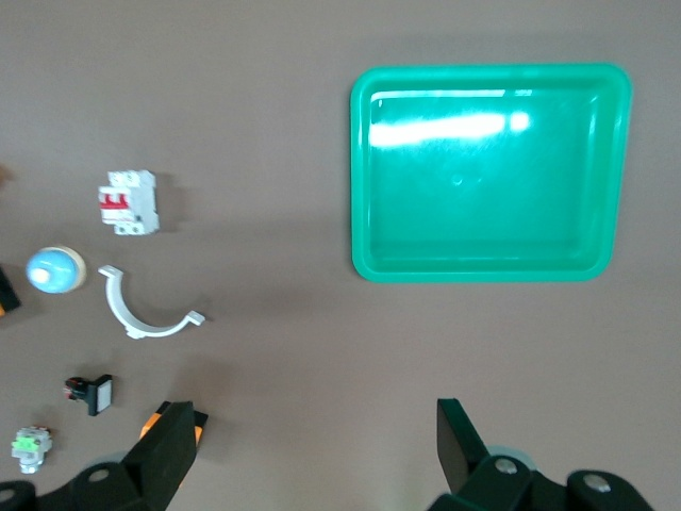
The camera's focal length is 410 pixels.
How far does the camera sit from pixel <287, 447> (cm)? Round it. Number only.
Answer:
62
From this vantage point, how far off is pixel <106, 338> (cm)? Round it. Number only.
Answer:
59
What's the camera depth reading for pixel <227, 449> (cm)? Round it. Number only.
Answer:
63
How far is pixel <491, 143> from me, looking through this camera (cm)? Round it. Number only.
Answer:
52
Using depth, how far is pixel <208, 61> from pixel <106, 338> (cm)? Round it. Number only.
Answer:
41
